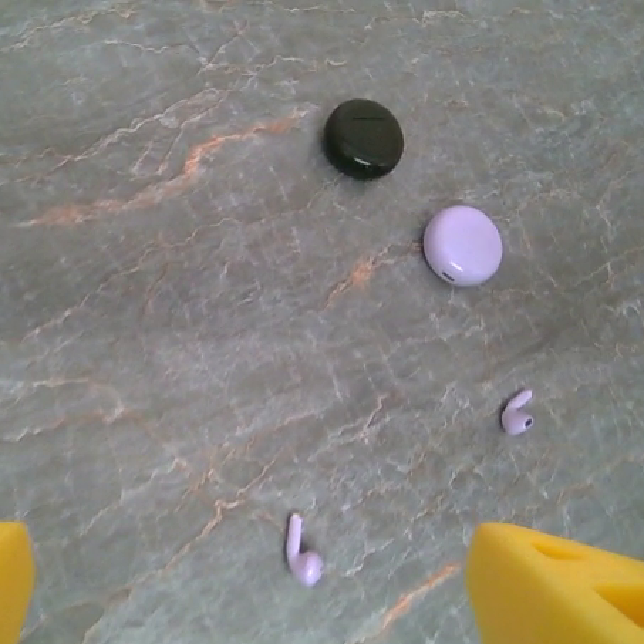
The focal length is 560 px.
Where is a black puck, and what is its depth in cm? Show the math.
Pixel: (363, 135)
Edges: (323, 138), (403, 138)
Size in pixels = 403 - 323 = 80 px
Actual size ≈ 4.8 cm
Depth = focal length · actual size / size in pixels = 560 · 4.8 / 80 = 33.6 cm
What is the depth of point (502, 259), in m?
0.36
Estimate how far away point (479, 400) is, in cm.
32.8
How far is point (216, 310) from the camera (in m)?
0.29
